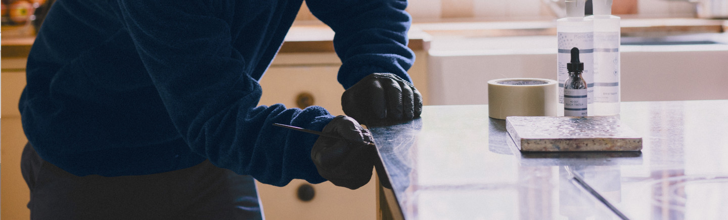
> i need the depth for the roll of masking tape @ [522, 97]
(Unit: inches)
47.3
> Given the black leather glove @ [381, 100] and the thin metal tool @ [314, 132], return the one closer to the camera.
thin metal tool
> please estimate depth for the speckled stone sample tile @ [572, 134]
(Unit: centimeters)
99.9
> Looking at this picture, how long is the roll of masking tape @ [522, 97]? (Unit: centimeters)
10.4
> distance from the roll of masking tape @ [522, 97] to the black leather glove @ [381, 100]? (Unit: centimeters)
21.0
